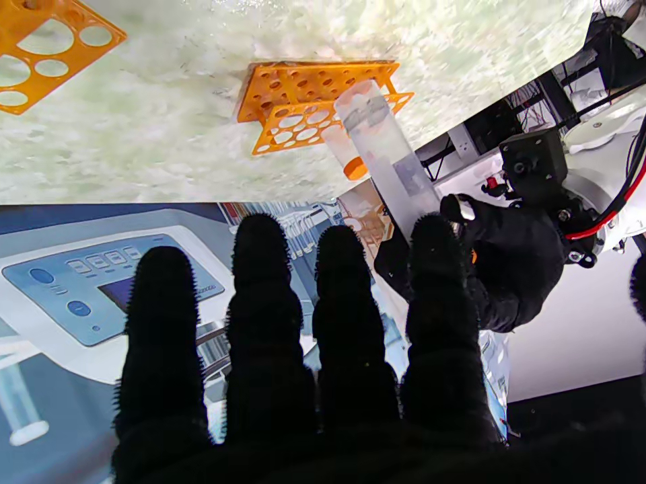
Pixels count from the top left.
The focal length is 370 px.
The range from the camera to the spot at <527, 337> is 3.483 meters.
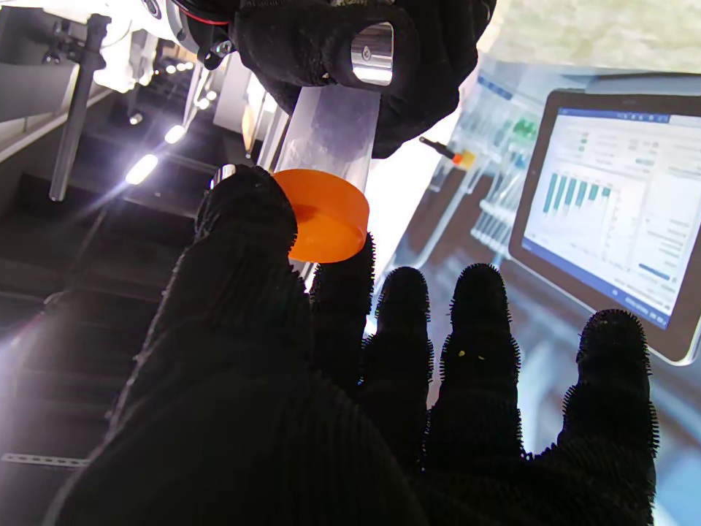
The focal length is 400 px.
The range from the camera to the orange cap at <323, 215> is 0.124 meters.
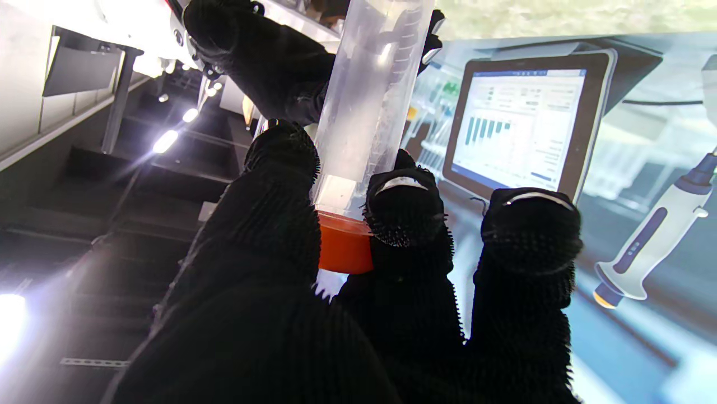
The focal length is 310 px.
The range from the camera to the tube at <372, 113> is 0.110 meters.
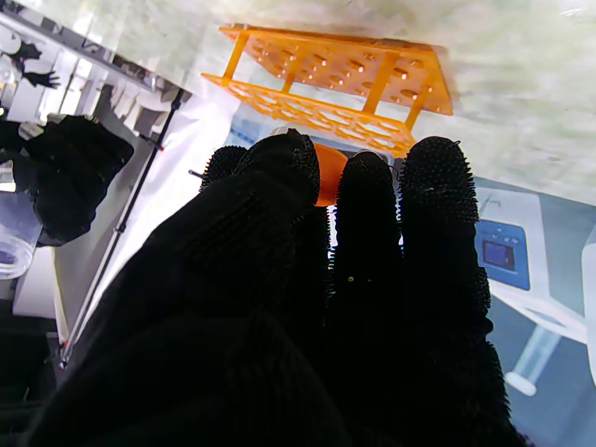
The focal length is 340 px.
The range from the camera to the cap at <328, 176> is 0.128 meters.
